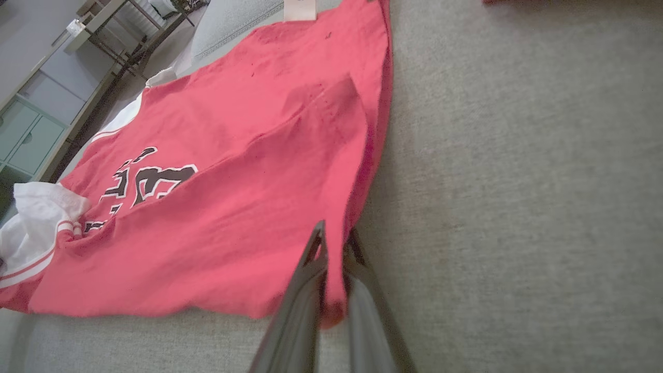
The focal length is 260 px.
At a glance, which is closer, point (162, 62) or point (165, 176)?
point (165, 176)

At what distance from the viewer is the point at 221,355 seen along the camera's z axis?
0.12 meters

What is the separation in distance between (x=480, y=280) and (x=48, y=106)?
8.468 ft

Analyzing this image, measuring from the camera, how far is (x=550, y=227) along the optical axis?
0.278ft

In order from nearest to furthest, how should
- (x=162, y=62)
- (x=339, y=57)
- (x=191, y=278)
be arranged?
(x=191, y=278) → (x=339, y=57) → (x=162, y=62)

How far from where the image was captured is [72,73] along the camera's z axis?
1765mm

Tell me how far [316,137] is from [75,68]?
271.3 cm

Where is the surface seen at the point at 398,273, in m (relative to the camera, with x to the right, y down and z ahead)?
(0.026, 0.026, 0.100)

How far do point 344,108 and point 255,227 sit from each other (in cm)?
7.1

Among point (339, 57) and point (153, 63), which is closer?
point (339, 57)

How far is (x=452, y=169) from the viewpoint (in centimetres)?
10.6

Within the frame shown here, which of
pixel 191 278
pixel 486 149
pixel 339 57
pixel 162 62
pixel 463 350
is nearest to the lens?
pixel 463 350

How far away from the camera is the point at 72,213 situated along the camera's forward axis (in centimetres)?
23.6

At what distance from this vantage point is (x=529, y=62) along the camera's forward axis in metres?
0.11

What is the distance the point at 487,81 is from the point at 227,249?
0.15 m

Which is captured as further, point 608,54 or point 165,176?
point 165,176

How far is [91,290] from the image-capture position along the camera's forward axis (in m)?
0.18

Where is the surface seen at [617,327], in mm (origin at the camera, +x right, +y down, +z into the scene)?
(83, 35, 70)

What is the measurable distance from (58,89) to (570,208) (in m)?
2.67

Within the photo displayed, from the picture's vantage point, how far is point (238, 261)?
12.9 cm

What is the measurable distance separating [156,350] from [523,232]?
19.1cm

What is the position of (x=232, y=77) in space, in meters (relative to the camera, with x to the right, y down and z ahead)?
(-0.087, -0.115, 0.224)

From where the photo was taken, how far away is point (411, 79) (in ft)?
0.44
